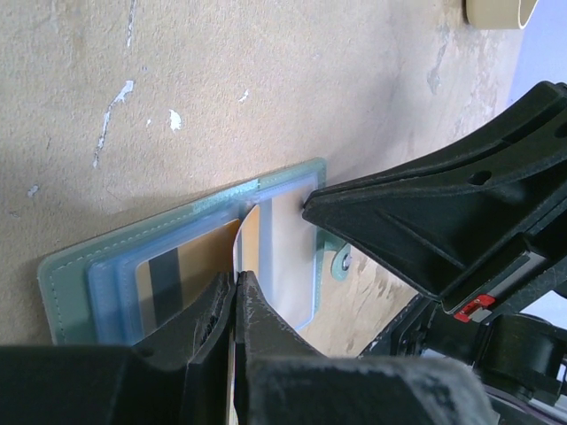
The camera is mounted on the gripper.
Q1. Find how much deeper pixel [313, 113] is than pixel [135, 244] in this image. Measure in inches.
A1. 2.9 in.

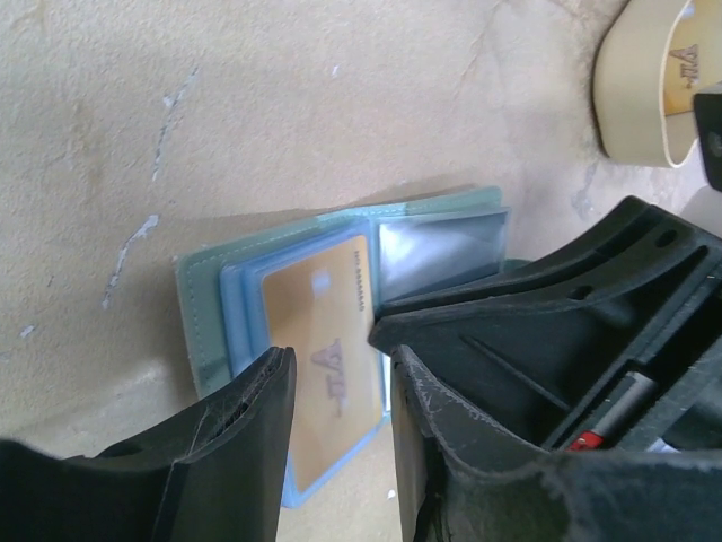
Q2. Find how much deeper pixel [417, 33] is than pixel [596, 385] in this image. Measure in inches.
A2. 1.2 in.

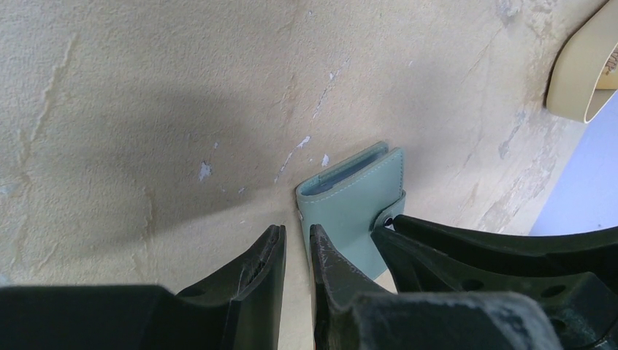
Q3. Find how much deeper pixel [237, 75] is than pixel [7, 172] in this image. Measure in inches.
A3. 1.3 in.

